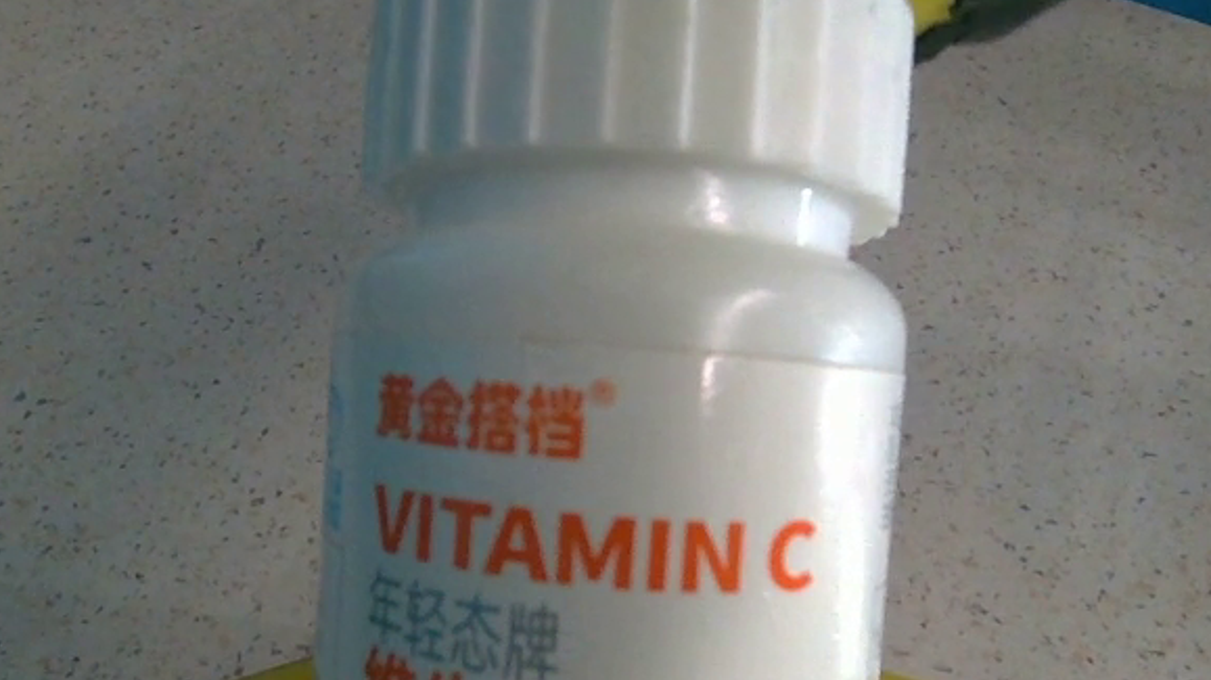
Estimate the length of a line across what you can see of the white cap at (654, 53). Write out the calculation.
Actual size ~ 3.5 cm
Endpoints: (377, 24), (908, 81)
Apparent size = sqrt((908 - 377)**2 + (81 - 24)**2) = 534 px
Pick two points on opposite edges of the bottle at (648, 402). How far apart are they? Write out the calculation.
Actual size ~ 3.6 cm
Endpoints: (333, 384), (898, 418)
Apparent size = sqrt((898 - 333)**2 + (418 - 384)**2) = 566 px
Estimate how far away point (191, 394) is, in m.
0.311
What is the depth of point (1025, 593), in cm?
28.2
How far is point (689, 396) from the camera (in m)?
0.043
